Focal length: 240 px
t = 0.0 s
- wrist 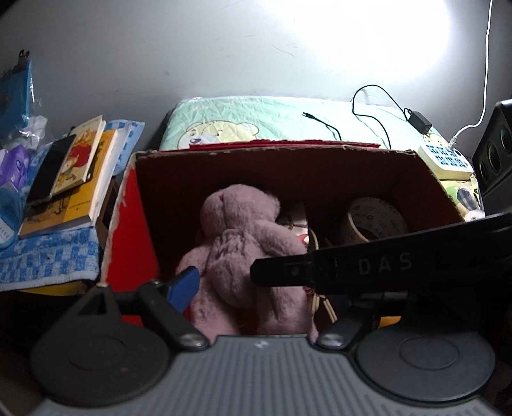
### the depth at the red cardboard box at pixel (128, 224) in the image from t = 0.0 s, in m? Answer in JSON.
{"result_m": 0.152}

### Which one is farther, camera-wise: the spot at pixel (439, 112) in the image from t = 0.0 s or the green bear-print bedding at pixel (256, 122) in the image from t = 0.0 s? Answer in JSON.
{"result": "spot at pixel (439, 112) in the image from t = 0.0 s"}

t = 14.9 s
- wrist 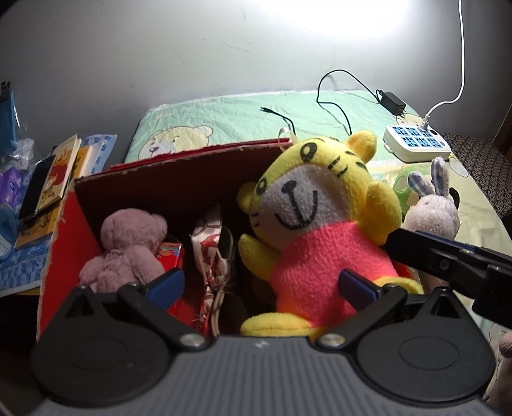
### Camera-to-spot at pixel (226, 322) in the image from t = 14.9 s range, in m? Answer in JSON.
{"result_m": 0.215}

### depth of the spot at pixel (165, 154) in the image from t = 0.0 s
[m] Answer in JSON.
{"result_m": 0.178}

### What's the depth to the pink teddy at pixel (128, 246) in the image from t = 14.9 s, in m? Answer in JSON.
{"result_m": 0.191}

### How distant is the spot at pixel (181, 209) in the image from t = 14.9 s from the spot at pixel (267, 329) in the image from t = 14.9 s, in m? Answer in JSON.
{"result_m": 0.167}

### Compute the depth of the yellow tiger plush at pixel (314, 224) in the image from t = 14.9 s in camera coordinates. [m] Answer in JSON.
{"result_m": 0.166}

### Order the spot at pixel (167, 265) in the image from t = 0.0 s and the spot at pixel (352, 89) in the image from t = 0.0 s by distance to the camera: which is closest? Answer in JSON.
{"result": "spot at pixel (167, 265) in the image from t = 0.0 s"}

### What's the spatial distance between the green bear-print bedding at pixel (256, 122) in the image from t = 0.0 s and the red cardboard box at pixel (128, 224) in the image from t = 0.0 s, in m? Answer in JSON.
{"result_m": 0.380}

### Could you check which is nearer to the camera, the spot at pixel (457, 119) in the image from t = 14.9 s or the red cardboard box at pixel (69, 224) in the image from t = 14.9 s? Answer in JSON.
{"result": "red cardboard box at pixel (69, 224) in the image from t = 14.9 s"}

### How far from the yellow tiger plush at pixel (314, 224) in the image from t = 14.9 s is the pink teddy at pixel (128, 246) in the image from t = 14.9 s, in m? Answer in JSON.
{"result_m": 0.163}

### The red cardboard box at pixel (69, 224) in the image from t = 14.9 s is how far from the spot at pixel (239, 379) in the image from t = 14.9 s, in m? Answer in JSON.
{"result_m": 0.231}

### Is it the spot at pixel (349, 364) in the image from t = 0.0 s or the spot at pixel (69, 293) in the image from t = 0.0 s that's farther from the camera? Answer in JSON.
{"result": "spot at pixel (69, 293) in the image from t = 0.0 s"}

